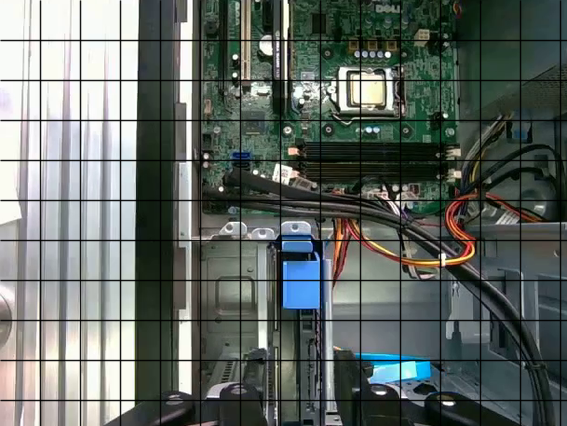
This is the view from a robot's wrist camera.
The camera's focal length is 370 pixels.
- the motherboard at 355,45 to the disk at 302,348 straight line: 28.6 cm.
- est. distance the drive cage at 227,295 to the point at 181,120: 20.3 cm.
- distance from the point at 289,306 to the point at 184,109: 11.9 cm.
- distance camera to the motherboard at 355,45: 35.4 cm.
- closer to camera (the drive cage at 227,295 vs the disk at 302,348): The disk.
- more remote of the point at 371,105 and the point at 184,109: The point at 371,105.
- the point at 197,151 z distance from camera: 33.2 cm.
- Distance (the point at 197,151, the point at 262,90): 8.4 cm.
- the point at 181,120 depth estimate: 19.3 cm.
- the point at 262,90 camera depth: 34.7 cm.
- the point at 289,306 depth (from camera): 20.1 cm.
